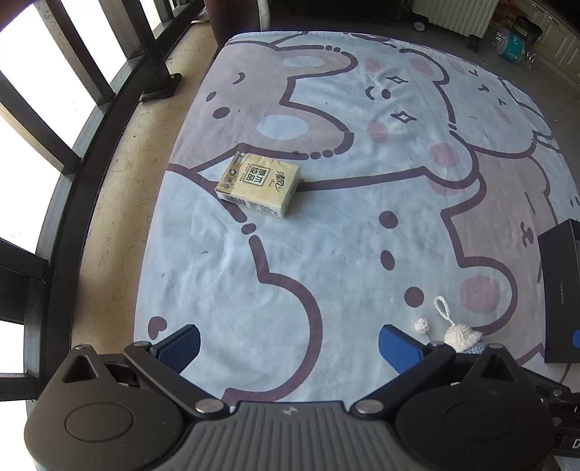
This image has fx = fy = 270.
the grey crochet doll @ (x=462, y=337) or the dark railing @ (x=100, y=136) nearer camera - The grey crochet doll.
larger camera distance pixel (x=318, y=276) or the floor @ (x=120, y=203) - The floor @ (x=120, y=203).
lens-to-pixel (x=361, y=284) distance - 25.4 cm.
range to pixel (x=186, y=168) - 30.9 cm.
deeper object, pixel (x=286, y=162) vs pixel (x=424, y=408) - Pixel (x=286, y=162).
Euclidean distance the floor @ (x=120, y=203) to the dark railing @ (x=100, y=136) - 11.6 cm.
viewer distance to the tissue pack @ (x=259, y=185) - 26.0 cm.
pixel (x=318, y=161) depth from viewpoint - 29.3 cm.
